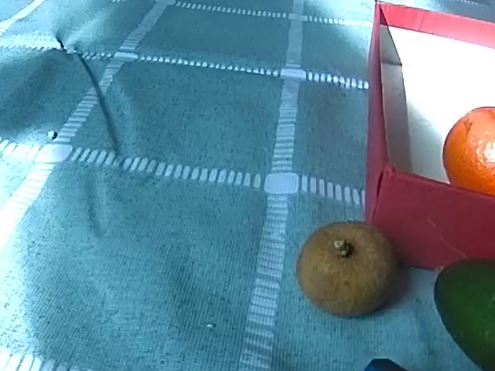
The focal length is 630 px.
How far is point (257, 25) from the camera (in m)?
0.376
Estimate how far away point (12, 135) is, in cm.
25.9
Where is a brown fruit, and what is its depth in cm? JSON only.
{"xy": [346, 263], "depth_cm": 16.3}
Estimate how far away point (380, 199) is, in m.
0.182
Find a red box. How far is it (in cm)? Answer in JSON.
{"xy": [434, 222], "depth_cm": 17.9}
